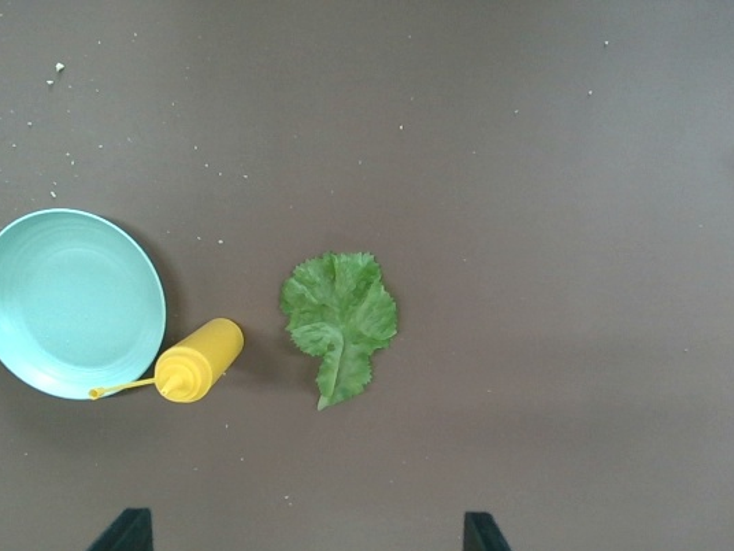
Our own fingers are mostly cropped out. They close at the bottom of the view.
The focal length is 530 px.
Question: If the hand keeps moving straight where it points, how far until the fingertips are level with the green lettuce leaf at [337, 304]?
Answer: Still 0.391m.

